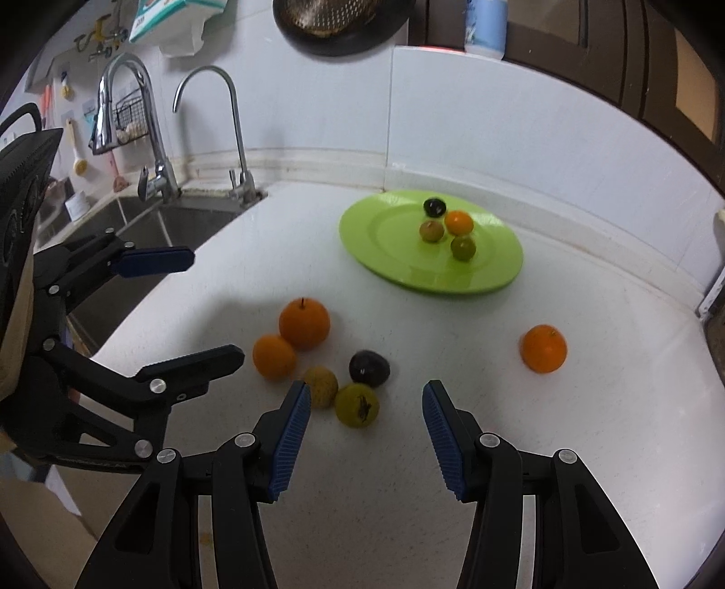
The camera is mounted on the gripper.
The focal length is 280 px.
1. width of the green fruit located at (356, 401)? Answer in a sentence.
Width-wise, the green fruit located at (356, 401) comes in at 27 millimeters.
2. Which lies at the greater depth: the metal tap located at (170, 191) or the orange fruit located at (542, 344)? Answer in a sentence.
Depth comparison of the metal tap located at (170, 191) and the orange fruit located at (542, 344): the farther is the metal tap.
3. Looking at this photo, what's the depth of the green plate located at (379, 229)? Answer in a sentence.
The green plate located at (379, 229) appears at a camera distance of 327 millimeters.
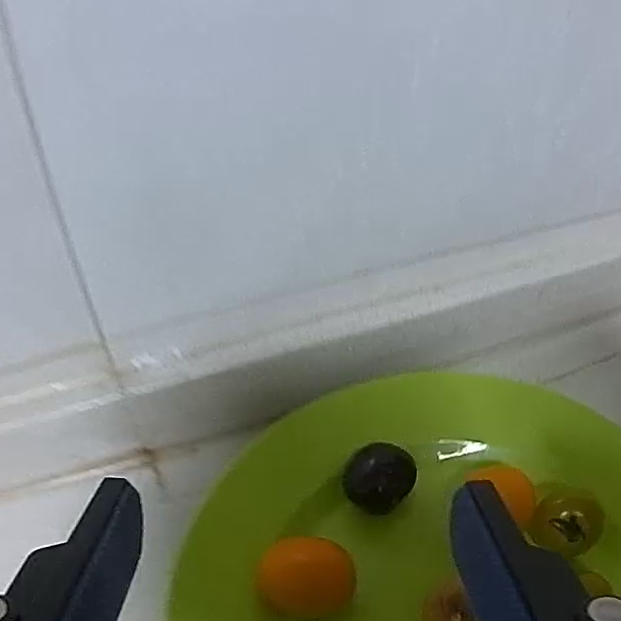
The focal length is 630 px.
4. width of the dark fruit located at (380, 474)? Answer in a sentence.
Width-wise, the dark fruit located at (380, 474) comes in at 29 millimeters.
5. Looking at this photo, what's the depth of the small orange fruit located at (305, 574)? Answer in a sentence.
The small orange fruit located at (305, 574) appears at a camera distance of 209 millimeters.
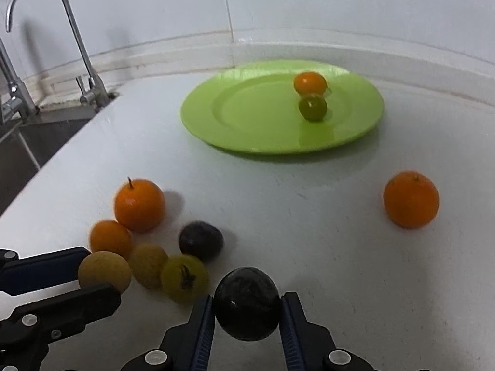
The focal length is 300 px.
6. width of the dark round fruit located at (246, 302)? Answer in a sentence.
Width-wise, the dark round fruit located at (246, 302) comes in at 29 millimeters.
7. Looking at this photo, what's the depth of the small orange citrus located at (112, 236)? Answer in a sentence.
The small orange citrus located at (112, 236) appears at a camera distance of 186 millimeters.
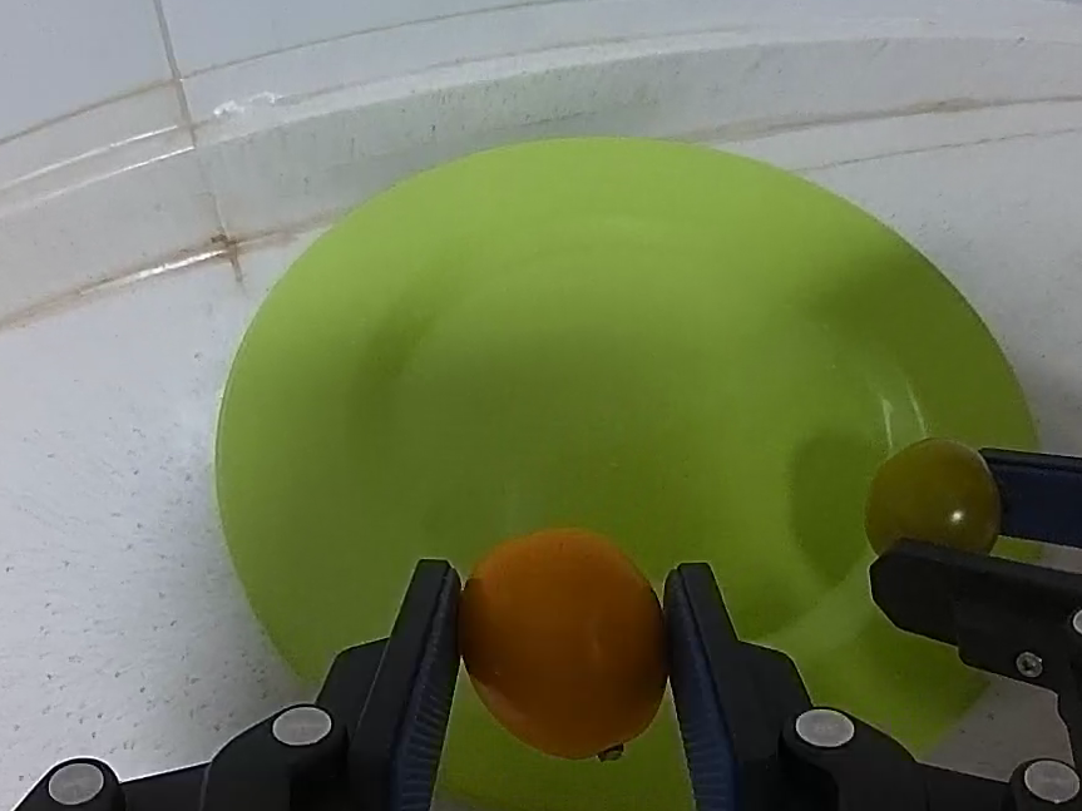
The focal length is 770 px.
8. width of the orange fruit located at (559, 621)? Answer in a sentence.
Width-wise, the orange fruit located at (559, 621) comes in at 30 millimeters.
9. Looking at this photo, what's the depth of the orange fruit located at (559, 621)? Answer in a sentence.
The orange fruit located at (559, 621) appears at a camera distance of 106 millimeters.
